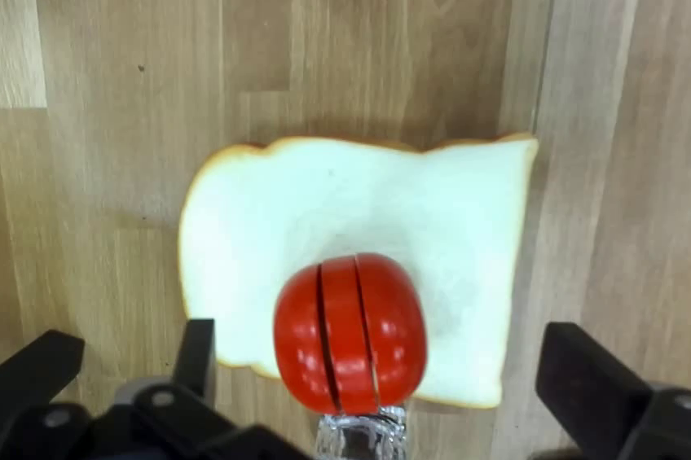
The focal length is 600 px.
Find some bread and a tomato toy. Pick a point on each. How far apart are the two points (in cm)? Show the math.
Bread: at (308, 199), depth ~ 22.3 cm
Tomato toy: at (348, 312), depth ~ 17.6 cm
Offset in the image plane ~ 4.0 cm
Depth offset = 22.3 - 17.6 = 4.7 cm
Distance = sqrt(offset in the image plane**2 + depth offset**2) = sqrt(4.0**2 + 4.7**2) = 6.2 cm
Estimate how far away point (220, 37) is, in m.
0.232
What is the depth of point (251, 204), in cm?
22.7
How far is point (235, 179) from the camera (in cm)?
22.5
